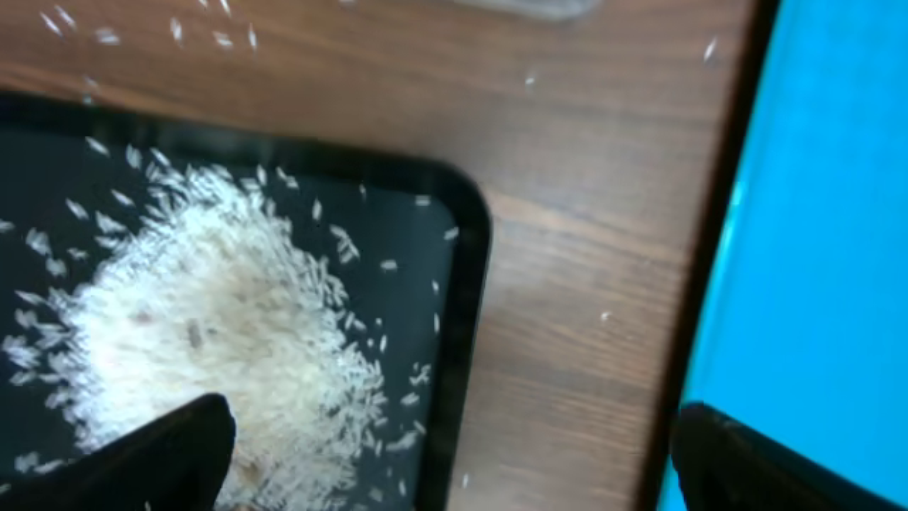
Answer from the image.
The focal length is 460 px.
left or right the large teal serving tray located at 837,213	right
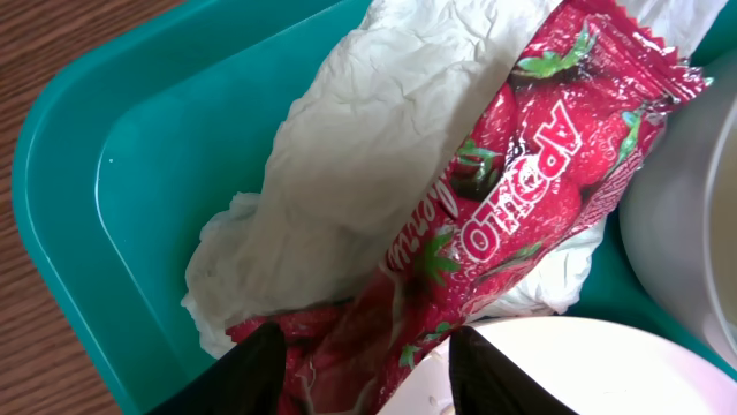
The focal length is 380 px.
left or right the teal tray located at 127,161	left
